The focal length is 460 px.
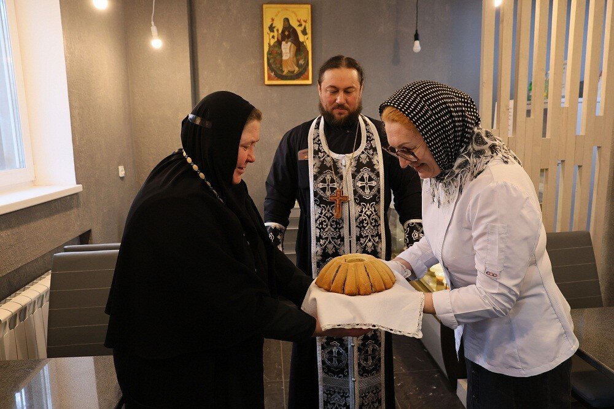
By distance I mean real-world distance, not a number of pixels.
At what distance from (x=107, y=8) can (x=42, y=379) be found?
3.70 m

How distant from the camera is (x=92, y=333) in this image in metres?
2.15

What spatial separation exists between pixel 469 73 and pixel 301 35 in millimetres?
2039

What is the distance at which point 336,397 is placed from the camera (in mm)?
2414

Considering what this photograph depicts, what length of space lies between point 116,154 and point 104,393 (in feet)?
10.8

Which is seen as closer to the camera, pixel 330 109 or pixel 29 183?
pixel 330 109

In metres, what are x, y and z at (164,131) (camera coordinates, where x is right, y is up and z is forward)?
(-1.56, 0.80, 5.07)

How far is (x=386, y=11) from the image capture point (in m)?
5.33

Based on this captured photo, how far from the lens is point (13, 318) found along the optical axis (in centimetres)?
230

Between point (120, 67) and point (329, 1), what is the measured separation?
7.89ft

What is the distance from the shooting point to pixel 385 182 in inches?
95.8

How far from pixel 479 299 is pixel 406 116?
57cm

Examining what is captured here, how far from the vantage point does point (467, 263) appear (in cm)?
142

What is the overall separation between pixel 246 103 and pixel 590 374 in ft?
6.82

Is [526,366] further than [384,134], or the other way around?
[384,134]

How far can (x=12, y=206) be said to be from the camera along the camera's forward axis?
2.36 metres

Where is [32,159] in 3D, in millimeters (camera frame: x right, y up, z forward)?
(-1911, 315, 3225)

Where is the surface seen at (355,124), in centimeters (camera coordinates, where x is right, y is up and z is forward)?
(26, 43, 248)

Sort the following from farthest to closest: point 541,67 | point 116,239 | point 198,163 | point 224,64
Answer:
point 224,64 → point 116,239 → point 541,67 → point 198,163

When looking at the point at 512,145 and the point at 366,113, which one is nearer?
the point at 512,145

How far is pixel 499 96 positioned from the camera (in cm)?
285

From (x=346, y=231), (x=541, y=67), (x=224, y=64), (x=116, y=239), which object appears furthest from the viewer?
(x=224, y=64)

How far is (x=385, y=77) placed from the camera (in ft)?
17.8
